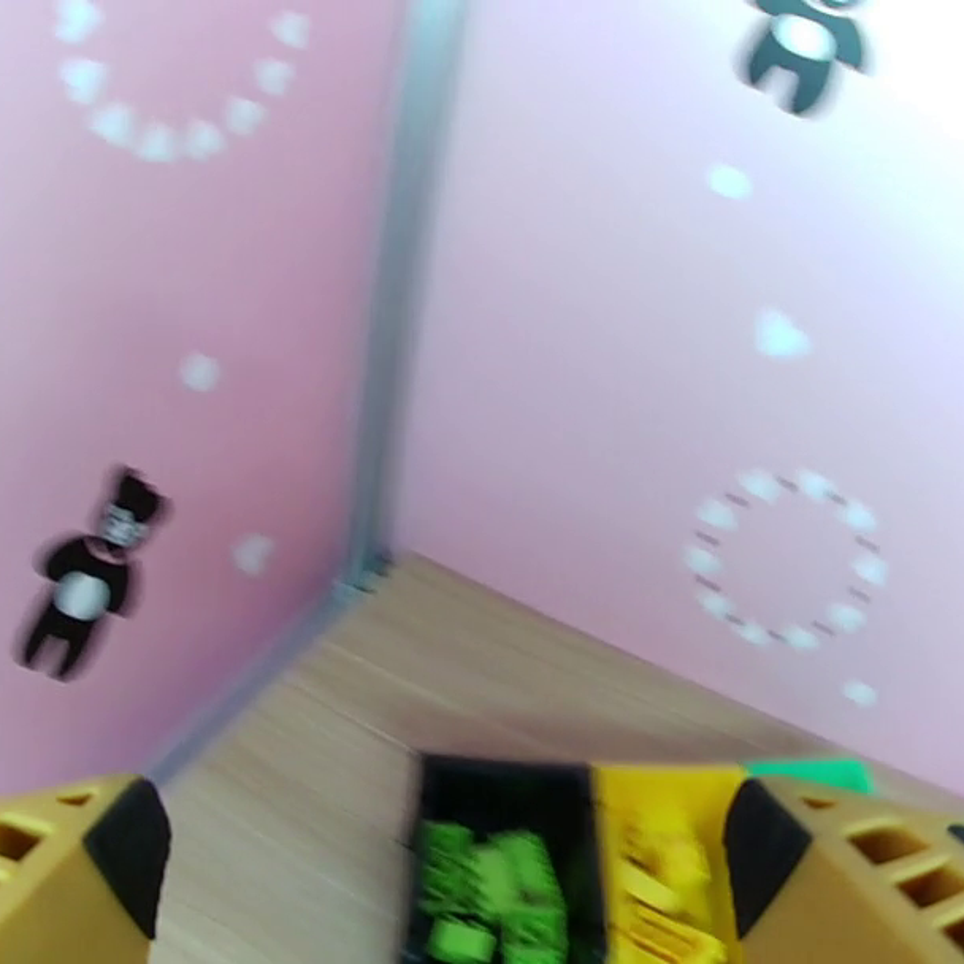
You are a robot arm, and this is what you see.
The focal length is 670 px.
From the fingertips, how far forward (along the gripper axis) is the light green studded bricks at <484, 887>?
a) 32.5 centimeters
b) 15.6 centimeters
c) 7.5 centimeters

b

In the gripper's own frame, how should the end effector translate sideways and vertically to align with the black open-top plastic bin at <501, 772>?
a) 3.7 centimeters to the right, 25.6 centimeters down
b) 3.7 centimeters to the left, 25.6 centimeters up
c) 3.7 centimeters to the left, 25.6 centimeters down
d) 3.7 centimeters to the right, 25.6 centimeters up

a

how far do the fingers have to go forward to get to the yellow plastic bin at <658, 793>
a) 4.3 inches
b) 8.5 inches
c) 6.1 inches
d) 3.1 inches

b

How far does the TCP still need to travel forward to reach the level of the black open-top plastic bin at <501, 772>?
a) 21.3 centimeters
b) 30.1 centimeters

a

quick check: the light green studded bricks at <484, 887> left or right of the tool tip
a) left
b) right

b

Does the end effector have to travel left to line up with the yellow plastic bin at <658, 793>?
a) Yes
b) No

b

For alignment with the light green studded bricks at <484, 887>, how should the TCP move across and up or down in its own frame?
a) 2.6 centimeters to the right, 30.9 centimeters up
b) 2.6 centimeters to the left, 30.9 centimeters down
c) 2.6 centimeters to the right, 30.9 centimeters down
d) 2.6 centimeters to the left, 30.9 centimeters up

c

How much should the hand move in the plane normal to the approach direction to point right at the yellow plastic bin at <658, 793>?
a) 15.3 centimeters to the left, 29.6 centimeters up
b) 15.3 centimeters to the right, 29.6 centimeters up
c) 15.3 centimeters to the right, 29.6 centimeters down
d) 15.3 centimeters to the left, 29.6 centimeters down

c

